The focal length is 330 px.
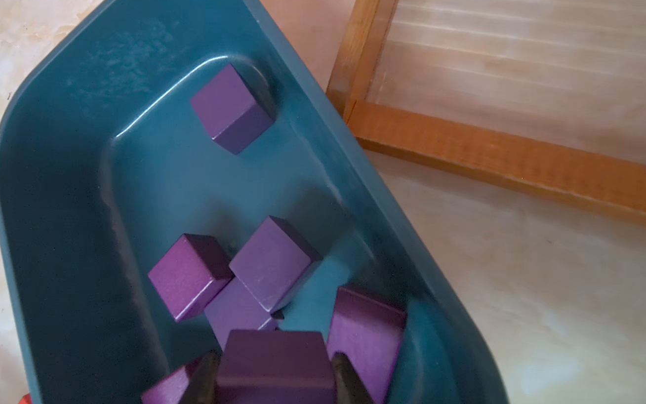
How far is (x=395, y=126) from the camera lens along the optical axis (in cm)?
15.7

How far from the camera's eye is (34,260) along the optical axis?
14.5 cm

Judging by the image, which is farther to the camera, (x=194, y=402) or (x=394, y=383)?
(x=394, y=383)

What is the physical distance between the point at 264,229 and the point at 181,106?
0.361 feet

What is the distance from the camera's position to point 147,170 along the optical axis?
204 millimetres

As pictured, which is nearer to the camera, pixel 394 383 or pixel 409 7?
pixel 394 383

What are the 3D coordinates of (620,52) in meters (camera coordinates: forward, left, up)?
(0.169, -0.131, 0.063)

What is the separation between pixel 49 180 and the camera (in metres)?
0.171

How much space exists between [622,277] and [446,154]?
0.274ft

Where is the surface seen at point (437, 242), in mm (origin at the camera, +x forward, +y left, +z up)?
(171, -53, -18)

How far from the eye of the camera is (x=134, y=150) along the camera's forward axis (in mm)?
207

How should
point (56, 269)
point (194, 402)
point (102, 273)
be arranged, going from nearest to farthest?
point (194, 402), point (56, 269), point (102, 273)

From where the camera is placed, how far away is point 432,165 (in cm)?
15.5

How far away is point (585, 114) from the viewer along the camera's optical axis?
0.168 m

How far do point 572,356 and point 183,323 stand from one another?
7.18 inches

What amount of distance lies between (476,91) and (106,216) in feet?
0.742

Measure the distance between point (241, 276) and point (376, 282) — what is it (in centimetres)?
6.6

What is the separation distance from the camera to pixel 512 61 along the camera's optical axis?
176mm

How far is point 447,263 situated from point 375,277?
0.033 m

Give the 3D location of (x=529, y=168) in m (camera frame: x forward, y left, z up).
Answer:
(0.146, -0.080, 0.013)

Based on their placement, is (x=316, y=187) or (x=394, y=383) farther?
(x=316, y=187)

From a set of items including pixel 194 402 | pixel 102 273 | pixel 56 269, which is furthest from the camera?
pixel 102 273

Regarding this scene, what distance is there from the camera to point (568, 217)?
0.164 m
